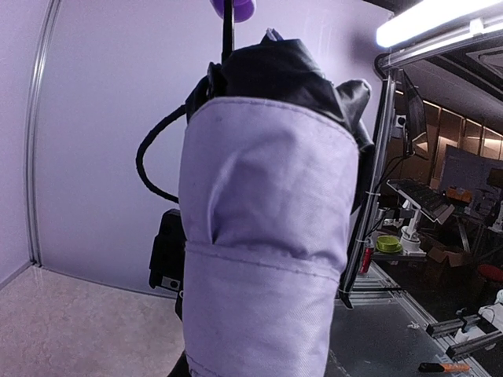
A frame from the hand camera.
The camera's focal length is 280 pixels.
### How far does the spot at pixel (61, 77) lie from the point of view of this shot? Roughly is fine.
0.63m.

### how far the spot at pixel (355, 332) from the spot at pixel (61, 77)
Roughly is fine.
1.09m.

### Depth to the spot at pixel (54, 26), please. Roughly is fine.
0.59m.

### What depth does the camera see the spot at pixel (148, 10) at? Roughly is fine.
0.62m.

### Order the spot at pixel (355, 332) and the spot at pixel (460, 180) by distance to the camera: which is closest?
The spot at pixel (355, 332).

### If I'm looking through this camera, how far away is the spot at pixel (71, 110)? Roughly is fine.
0.65m.

